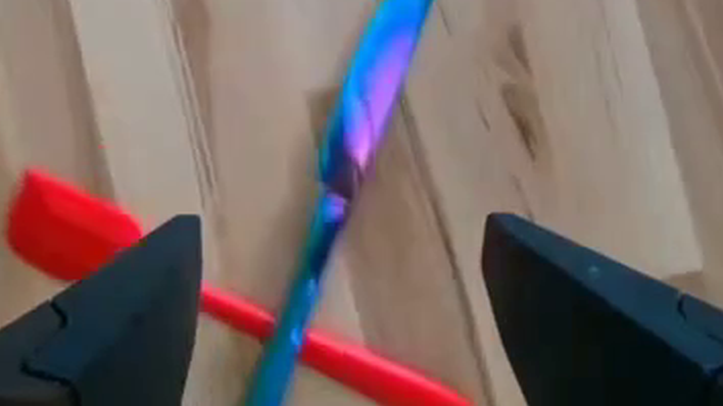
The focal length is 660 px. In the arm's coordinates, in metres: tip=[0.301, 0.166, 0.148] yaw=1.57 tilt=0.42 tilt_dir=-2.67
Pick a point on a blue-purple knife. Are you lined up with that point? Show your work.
Blue-purple knife: pixel (364, 125)
Going straight down, the gripper lands at: (395, 175)
Offset right in the image ≈ -0.012 m
Offset up in the image ≈ 0.020 m
Image right, in the arm's axes = (cos(yaw), sin(yaw)) = (cos(1.57), sin(1.57)) = (0.001, 1.000)
Image up, in the arm's axes = (-sin(yaw), cos(yaw)) = (-1.000, 0.001)
Move = offset right · image right + offset up · image up = -0.012 · (0.001, 1.000) + 0.020 · (-1.000, 0.001) = (-0.020, -0.012) m
Goal = tip + move = (0.301, 0.166) + (-0.020, -0.012) = (0.281, 0.154) m
Distance to move = √((-0.020)² + (-0.012)²) = 0.023 m
Lined up (within 0.02 m)? 0.023 ≥ 0.02, so no
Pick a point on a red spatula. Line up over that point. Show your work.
Red spatula: pixel (64, 231)
Going straight down, the gripper lands at: (395, 175)
Offset right in the image ≈ -0.137 m
Offset up in the image ≈ -0.025 m
Image right, in the arm's axes = (cos(yaw), sin(yaw)) = (cos(1.57), sin(1.57)) = (0.001, 1.000)
Image up, in the arm's axes = (-sin(yaw), cos(yaw)) = (-1.000, 0.001)
Move = offset right · image right + offset up · image up = -0.137 · (0.001, 1.000) + (-0.025) · (-1.000, 0.001) = (0.025, -0.137) m
Goal = tip + move = (0.301, 0.166) + (0.025, -0.137) = (0.326, 0.029) m
Distance to move = √(0.025² + (-0.137)²) = 0.139 m
Lined up before moving (within 0.02 m)? 0.139 ≥ 0.02, so no
